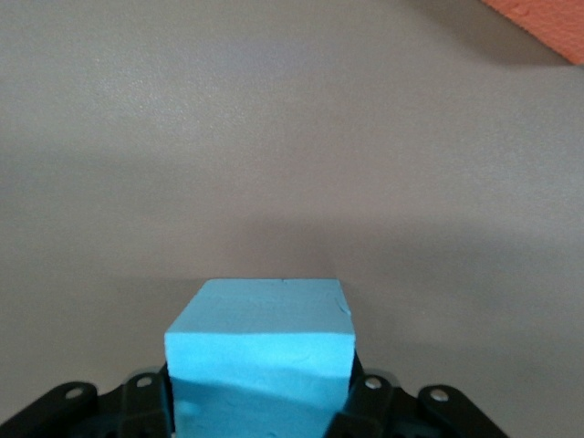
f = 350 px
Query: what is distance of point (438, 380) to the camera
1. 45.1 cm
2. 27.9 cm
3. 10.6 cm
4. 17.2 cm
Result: 4.
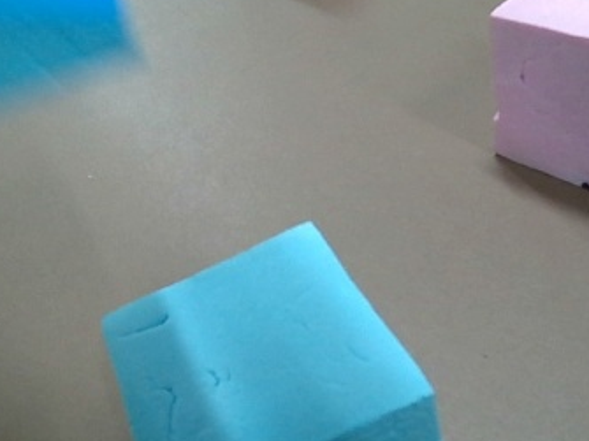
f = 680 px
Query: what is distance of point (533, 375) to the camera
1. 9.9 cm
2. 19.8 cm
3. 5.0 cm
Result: 2.
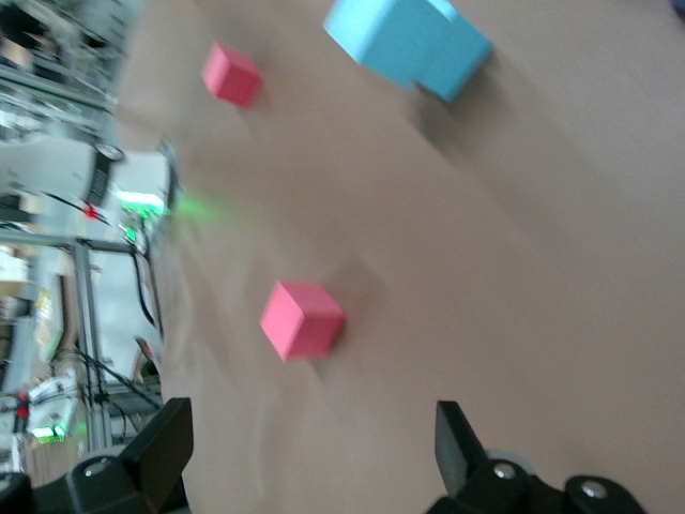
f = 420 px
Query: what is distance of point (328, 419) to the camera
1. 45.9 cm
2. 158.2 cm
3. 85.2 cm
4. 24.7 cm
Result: 1.
